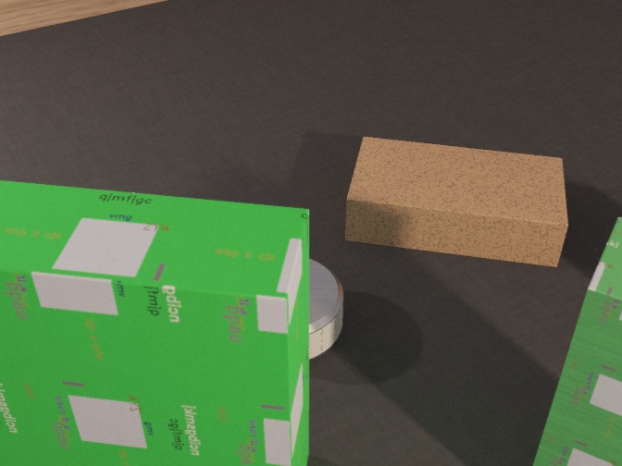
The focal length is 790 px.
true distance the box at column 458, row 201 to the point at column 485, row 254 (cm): 5
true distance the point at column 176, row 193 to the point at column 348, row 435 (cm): 30
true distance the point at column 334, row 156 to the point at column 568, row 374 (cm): 41
